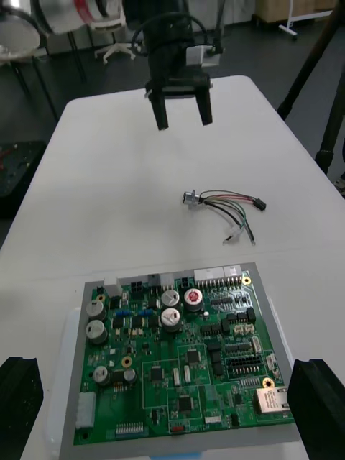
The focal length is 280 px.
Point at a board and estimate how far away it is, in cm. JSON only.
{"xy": [215, 364], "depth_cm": 24.1}
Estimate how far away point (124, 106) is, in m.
1.029
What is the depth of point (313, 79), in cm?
288.4
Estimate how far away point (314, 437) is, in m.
0.085
